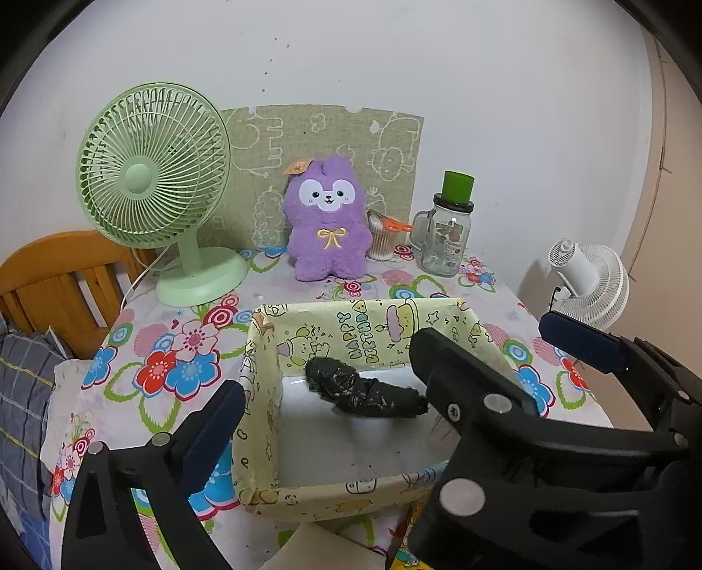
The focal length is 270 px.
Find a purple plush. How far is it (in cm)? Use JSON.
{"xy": [325, 198], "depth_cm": 40.1}
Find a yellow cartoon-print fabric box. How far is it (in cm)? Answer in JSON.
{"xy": [371, 335], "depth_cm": 24.8}
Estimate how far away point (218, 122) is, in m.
0.221
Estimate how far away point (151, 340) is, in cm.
29.5
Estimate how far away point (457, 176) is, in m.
0.378
